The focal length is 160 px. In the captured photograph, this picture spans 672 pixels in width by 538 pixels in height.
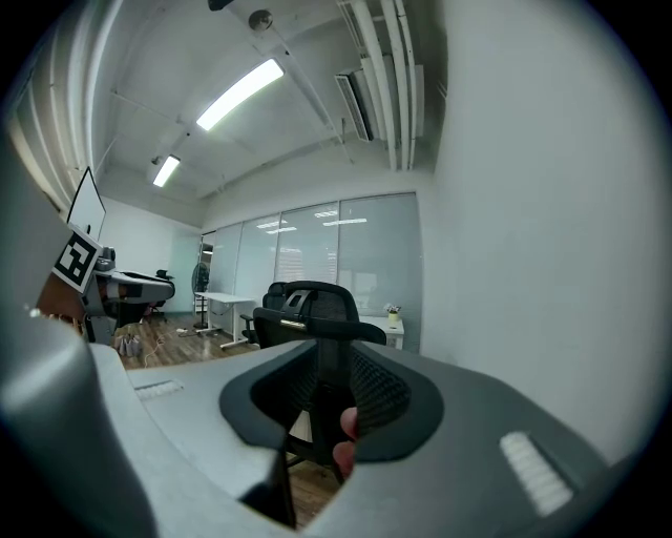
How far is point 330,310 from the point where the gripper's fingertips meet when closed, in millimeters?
432

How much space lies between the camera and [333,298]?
0.527m

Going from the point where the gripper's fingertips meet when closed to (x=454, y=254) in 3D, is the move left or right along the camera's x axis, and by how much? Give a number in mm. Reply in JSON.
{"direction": "right", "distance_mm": 1142}

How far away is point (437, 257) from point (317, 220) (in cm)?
162.8

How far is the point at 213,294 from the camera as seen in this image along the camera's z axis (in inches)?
94.38

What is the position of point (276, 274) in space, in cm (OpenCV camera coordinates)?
(-89.6, 13.0, 238.2)

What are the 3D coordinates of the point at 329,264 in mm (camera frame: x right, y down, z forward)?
(-70, -28, 2080)

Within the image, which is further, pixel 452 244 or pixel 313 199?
pixel 313 199

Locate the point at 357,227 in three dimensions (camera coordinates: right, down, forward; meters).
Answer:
(0.295, -0.500, 1.999)

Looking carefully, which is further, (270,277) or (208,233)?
(208,233)

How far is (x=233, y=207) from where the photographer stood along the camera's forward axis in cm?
308.0

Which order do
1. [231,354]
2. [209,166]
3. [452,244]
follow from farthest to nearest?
[209,166] → [231,354] → [452,244]

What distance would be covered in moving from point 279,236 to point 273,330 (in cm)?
214.2

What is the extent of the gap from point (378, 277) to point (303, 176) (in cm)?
203.2

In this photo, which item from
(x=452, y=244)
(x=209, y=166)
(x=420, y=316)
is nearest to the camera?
(x=452, y=244)

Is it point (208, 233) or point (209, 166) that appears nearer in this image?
point (209, 166)

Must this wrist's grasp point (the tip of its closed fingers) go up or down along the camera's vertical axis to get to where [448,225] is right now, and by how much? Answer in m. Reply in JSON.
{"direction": "up", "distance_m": 0.471}

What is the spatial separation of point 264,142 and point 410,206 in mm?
2392

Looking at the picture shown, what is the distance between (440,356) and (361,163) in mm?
2676

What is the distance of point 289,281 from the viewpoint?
7.480 ft

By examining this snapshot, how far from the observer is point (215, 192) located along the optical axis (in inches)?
141.14

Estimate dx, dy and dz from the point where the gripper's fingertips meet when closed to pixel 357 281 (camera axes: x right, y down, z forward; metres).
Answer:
(0.287, 0.126, 1.812)

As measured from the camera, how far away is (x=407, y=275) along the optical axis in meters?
1.707

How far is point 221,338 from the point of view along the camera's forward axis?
2.276 m

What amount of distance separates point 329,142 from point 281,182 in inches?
42.15

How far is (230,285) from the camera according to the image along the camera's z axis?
2.783 meters

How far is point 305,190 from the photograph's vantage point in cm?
237.3
